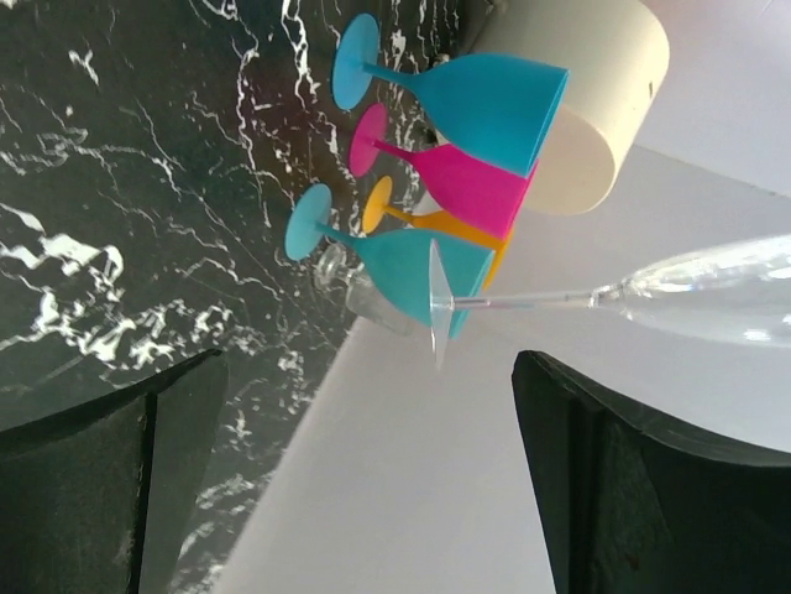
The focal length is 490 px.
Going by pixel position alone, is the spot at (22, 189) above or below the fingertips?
above
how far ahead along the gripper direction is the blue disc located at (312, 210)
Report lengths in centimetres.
26.5 centimetres
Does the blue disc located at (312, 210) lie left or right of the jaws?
left
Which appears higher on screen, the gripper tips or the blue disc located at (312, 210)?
the blue disc located at (312, 210)
